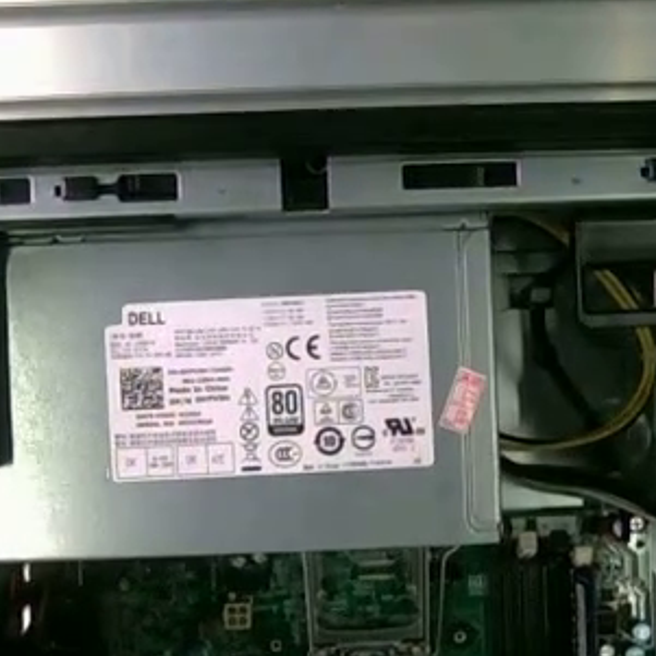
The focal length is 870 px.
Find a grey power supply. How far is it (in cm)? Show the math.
Location: (225, 397)
Opposite edges: (11, 396), (486, 379)
Apparent span = sqrt((486 - 11)^2 + (396 - 379)^2) = 475 px
Actual span: about 11.4 cm
Depth = focal length * actual span / apparent span = 870 * 11.4 / 475 = 20.9 cm
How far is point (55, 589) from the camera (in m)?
0.317
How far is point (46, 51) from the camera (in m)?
0.361
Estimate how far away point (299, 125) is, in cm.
19.4
